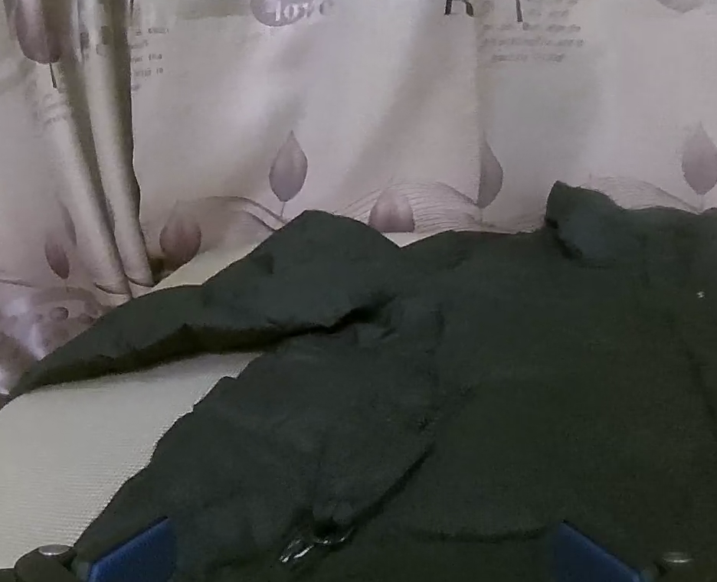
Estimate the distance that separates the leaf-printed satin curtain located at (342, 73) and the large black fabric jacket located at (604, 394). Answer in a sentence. Between the leaf-printed satin curtain located at (342, 73) and the large black fabric jacket located at (604, 394), the distance is 517 millimeters.
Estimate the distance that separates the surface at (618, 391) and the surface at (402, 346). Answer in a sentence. Between the surface at (618, 391) and the surface at (402, 346), the distance is 150 millimeters.
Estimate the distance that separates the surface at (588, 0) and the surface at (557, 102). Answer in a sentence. Between the surface at (588, 0) and the surface at (557, 102), the distance is 134 millimeters.
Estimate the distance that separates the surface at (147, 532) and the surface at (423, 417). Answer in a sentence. Between the surface at (147, 532) and the surface at (423, 417), the distance is 217 millimeters.
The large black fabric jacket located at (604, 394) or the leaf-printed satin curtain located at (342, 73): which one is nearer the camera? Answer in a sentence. Weighing the large black fabric jacket located at (604, 394) against the leaf-printed satin curtain located at (342, 73) for camera distance, the nearer is the large black fabric jacket.
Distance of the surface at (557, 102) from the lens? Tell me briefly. The depth of the surface at (557, 102) is 615 millimeters.
